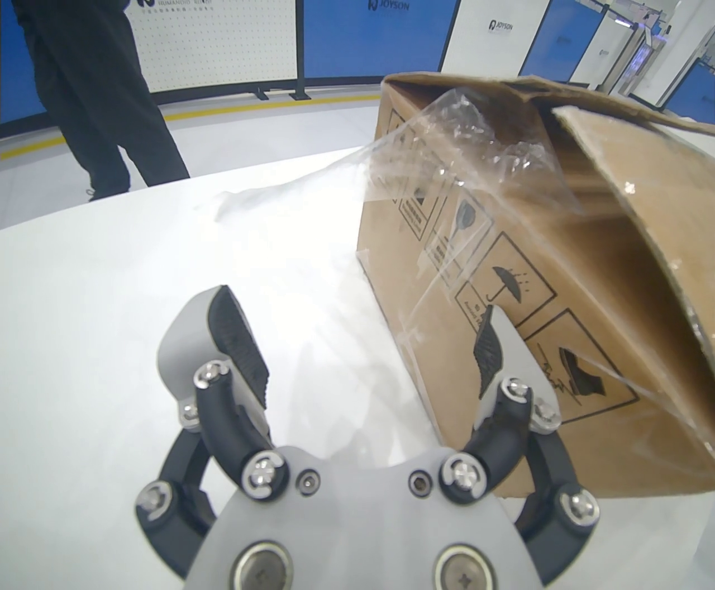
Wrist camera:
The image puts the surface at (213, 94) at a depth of 1.7 metres.
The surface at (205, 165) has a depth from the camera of 1.4 metres.
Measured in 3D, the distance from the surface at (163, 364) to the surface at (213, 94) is 2.4 metres.
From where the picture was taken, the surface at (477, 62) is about 2.7 metres away.
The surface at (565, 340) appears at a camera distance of 0.1 metres.
